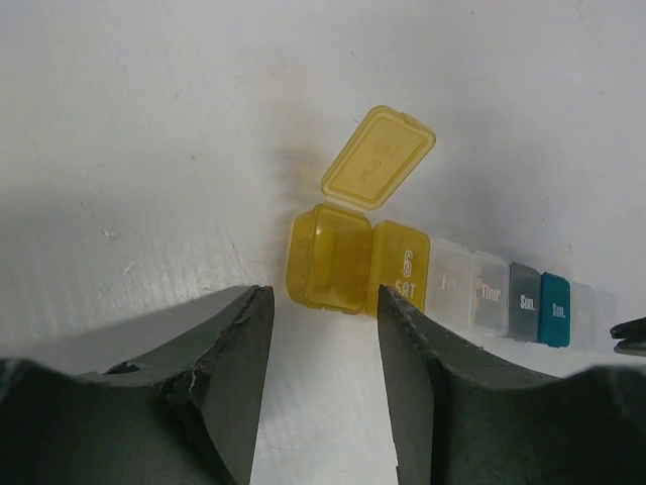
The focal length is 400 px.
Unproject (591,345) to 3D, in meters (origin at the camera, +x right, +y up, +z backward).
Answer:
(0.187, -0.069, -0.272)

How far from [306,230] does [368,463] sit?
0.348 feet

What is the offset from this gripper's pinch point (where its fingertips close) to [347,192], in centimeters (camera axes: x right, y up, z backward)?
(0.9, 3.8, -0.1)

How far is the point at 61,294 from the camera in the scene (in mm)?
122

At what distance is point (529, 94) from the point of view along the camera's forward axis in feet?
0.89

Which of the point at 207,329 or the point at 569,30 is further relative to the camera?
the point at 569,30

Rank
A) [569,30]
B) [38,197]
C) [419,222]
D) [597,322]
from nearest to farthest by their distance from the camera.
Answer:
[38,197] < [419,222] < [597,322] < [569,30]

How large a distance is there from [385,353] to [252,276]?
0.06 m

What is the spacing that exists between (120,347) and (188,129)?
8.1 cm

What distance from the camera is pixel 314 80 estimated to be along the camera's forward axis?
0.18m

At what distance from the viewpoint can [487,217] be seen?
0.761 feet

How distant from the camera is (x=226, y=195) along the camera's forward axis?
153 millimetres

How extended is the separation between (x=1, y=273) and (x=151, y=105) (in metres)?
0.07

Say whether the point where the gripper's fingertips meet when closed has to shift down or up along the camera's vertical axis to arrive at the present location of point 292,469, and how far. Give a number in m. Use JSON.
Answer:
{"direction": "down", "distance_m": 0.069}

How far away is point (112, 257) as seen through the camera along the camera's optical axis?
0.428 feet

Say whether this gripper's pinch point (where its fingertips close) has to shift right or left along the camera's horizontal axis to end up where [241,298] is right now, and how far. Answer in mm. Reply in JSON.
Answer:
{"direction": "left", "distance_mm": 26}

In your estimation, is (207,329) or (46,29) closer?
(207,329)

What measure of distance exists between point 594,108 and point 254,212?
0.31 meters

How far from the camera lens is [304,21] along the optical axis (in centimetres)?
18.1

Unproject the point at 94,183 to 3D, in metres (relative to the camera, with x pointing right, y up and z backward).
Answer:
(-0.076, 0.021, -0.130)

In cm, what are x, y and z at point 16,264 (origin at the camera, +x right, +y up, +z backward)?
(-9.2, -0.5, -11.7)

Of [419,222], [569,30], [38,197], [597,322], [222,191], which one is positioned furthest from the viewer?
[569,30]

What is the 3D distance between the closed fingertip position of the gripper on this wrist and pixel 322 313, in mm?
22

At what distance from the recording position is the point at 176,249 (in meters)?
0.14

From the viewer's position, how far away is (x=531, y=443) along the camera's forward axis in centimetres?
4.3

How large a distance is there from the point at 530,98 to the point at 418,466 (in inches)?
10.66

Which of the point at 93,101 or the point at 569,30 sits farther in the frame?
the point at 569,30
